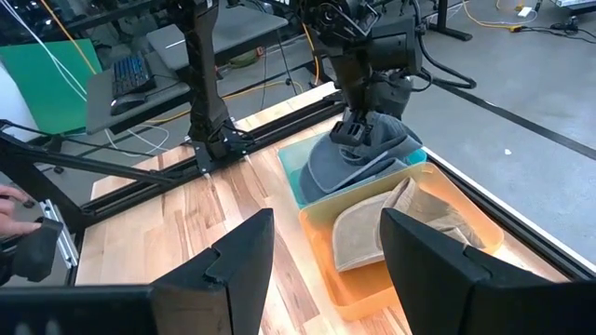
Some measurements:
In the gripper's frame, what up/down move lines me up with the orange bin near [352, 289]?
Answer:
Shift 28.5 centimeters down.
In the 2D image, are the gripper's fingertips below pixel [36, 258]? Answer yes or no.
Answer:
No.
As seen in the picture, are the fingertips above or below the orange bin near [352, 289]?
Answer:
In the picture, the fingertips are above the orange bin near [352, 289].
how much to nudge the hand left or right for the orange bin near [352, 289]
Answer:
Roughly 6.5 centimeters right.
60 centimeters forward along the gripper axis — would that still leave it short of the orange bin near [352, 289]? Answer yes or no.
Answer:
No
